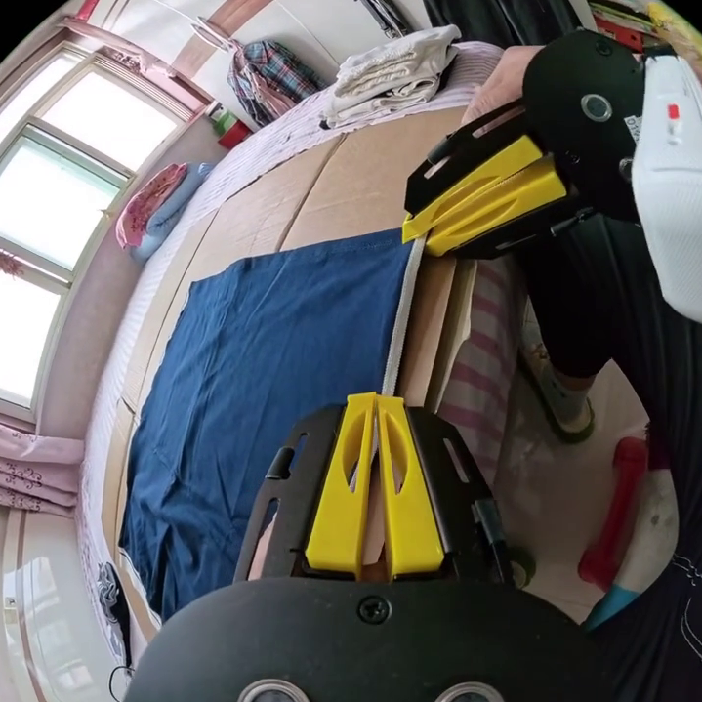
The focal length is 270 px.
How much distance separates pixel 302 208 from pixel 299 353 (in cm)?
47.9

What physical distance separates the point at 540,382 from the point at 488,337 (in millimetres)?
916

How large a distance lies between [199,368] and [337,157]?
77.5 cm

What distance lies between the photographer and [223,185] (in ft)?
6.029

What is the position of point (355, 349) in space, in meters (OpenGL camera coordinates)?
(0.008, 0.004, -0.449)

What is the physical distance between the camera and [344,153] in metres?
0.767

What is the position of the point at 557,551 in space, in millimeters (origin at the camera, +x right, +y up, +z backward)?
(940, -860, -785)

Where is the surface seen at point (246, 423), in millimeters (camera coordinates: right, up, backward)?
(-224, -147, -546)

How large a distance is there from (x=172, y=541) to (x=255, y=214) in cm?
114.4

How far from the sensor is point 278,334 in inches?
22.91

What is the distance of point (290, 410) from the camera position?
487mm

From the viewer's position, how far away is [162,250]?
2395 mm

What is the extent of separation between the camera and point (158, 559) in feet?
1.802

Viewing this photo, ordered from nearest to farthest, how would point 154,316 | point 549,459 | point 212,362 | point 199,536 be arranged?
point 199,536 < point 212,362 < point 549,459 < point 154,316

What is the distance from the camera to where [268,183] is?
1094mm

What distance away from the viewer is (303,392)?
1.586 feet

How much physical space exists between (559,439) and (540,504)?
317 millimetres

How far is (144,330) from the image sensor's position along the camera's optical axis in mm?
1509

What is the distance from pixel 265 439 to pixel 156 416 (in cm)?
67.9

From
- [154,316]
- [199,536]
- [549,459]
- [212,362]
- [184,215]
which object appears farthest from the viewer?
[184,215]

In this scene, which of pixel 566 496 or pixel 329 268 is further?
pixel 566 496

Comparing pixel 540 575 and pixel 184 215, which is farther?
pixel 184 215

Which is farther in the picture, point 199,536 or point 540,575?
point 540,575
